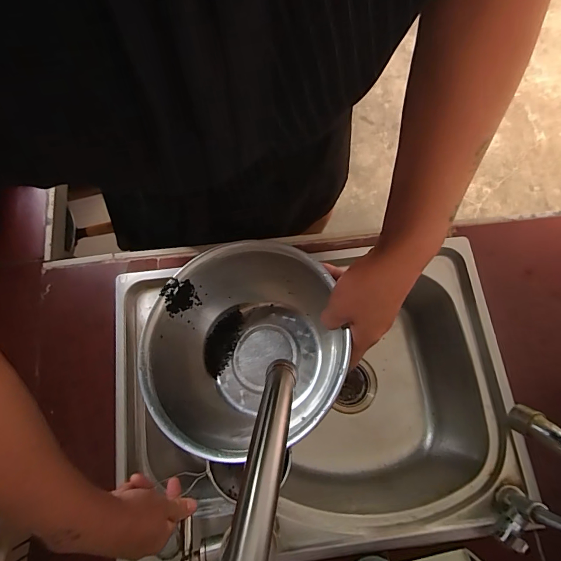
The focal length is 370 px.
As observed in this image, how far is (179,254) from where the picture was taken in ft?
2.022

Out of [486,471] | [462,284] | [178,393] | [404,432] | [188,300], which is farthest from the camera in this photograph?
[404,432]

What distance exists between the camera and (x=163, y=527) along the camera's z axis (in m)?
0.414

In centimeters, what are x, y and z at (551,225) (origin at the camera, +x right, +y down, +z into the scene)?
(45.7, -9.2, 63.1)

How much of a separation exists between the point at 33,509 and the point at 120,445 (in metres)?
0.236

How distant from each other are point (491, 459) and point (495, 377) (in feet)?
0.375

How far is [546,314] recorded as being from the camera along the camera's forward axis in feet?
2.000

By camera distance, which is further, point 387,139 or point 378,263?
point 387,139

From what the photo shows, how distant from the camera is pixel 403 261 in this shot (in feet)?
1.008

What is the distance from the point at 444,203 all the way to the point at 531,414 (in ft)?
0.627

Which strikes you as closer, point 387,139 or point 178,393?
point 178,393

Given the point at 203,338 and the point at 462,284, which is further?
the point at 462,284

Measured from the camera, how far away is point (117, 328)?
1.877ft

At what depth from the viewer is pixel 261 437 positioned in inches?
8.51

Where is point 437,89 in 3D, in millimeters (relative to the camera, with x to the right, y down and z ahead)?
(119, -144, 284)

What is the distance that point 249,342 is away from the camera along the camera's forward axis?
1.609 ft

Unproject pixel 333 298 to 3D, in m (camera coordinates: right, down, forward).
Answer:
(0.049, 0.017, 0.348)

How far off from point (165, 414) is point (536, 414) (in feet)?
1.121

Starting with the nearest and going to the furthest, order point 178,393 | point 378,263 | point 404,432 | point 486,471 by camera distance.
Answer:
point 378,263 → point 178,393 → point 486,471 → point 404,432

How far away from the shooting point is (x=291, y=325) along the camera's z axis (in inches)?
18.89

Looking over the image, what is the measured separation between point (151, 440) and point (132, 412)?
56mm

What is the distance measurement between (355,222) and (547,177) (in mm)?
833

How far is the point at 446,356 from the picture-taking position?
2.237ft
